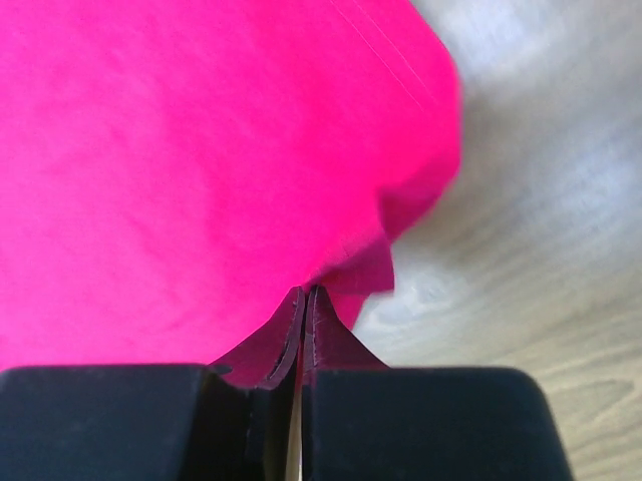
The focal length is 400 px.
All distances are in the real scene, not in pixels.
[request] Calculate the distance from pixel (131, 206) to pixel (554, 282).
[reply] Around 8.3 in
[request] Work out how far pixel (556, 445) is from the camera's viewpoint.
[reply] Around 1.2 in
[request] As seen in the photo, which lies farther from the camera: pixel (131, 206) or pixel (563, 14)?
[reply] Pixel (131, 206)
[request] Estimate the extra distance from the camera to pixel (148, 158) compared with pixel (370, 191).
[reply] Around 1.4 in
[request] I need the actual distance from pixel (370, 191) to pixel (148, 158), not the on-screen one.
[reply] Around 4.7 in
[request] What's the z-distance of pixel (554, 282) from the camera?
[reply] Around 6.1 in
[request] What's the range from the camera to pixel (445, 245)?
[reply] Around 6.5 in
